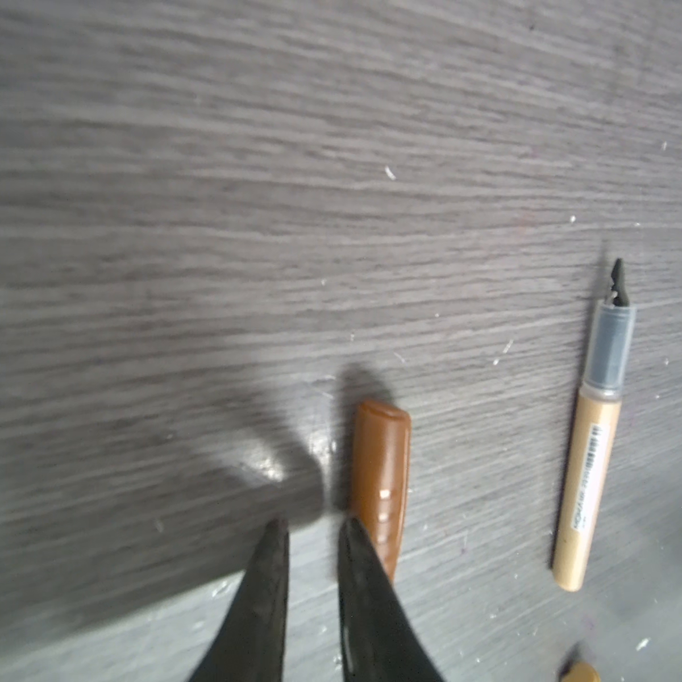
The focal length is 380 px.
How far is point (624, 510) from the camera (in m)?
0.172
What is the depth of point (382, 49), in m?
0.079
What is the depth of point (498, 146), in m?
0.096
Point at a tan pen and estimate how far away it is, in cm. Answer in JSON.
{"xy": [612, 320], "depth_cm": 12.1}
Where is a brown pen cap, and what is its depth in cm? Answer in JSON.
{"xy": [382, 422], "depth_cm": 8.8}
